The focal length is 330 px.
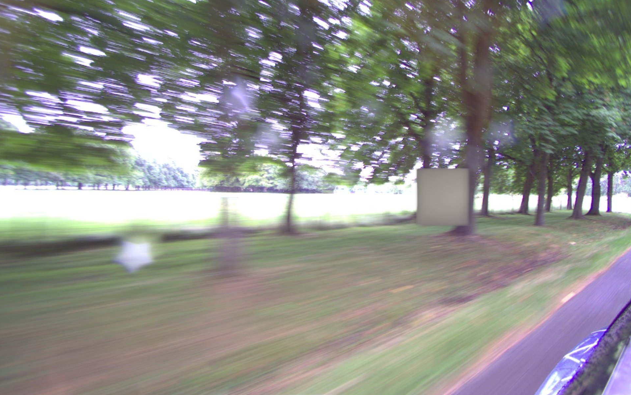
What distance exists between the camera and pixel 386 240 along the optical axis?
11.4 meters

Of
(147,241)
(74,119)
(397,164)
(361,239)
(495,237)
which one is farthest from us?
(397,164)

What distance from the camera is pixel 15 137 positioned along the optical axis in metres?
9.72

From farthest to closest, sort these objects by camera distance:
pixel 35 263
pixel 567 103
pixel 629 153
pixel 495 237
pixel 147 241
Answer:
pixel 629 153, pixel 567 103, pixel 495 237, pixel 147 241, pixel 35 263

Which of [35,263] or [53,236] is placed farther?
[53,236]

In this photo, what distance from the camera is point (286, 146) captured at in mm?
13645

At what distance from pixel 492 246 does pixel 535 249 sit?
1813mm

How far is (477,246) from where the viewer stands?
10.4 meters

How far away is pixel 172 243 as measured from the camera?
31.0 feet

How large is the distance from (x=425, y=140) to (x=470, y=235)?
883 cm

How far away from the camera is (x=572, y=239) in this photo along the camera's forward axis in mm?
14079

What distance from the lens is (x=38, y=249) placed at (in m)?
8.08

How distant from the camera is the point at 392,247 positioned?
31.5 ft

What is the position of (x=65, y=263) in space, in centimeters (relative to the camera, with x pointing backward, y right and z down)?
(-717, -550, 140)

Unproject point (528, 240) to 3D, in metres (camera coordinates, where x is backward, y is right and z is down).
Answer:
(-12.34, 7.96, 1.55)

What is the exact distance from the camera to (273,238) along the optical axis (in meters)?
11.3

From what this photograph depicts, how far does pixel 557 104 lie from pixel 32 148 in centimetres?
2148

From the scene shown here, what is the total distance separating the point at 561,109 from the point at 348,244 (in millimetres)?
13413

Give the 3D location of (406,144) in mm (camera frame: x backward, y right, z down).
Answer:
(-22198, 6137, -3440)

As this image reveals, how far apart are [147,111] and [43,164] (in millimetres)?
4020

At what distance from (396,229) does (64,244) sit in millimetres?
12212

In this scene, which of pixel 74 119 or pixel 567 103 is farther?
pixel 567 103

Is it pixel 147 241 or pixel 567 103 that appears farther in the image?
pixel 567 103
